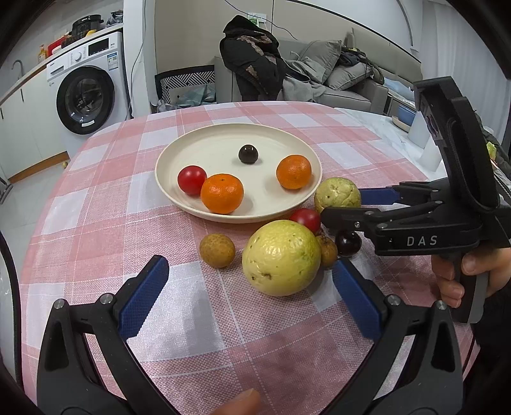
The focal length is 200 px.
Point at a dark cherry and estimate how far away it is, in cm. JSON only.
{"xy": [249, 154], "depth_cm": 24.2}
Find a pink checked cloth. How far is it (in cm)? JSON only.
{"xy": [213, 339], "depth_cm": 10.9}
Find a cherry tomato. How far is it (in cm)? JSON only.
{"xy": [192, 177], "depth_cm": 18.9}
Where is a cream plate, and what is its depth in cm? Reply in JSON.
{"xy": [211, 147], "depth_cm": 27.4}
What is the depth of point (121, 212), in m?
0.186
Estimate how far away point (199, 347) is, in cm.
10.3
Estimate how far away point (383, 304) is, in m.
0.060
